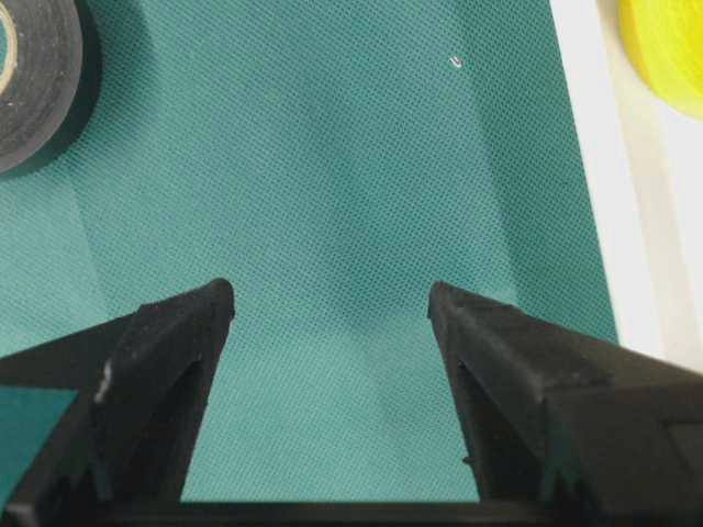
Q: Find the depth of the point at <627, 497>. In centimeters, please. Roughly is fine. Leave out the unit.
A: 8
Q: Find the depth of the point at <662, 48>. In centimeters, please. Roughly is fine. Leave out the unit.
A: 19
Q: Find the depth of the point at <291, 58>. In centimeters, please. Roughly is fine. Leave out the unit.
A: 21
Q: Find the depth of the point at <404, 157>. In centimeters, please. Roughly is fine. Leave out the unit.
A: 21
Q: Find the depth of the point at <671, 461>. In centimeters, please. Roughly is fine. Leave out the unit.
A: 8
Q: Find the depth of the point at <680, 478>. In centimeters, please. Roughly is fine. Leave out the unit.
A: 8
